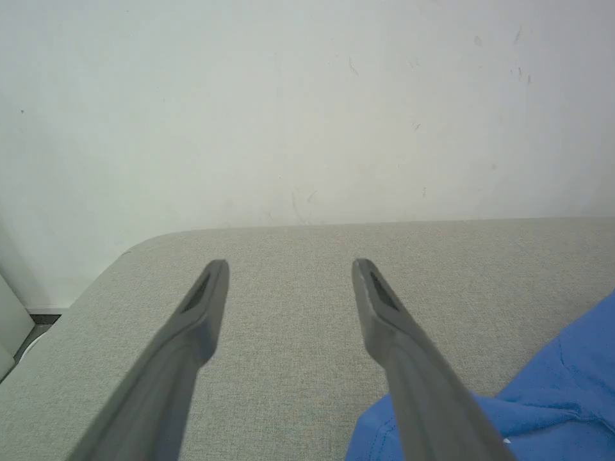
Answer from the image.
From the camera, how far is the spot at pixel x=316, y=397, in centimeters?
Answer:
~24.7 cm
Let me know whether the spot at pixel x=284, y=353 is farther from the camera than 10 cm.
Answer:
yes
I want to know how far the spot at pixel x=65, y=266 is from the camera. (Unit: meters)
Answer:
~0.798 m
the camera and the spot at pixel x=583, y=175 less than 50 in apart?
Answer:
yes
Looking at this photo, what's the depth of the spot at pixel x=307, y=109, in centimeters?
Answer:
~56.0 cm
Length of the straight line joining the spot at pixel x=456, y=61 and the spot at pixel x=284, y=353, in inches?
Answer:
~20.5 in
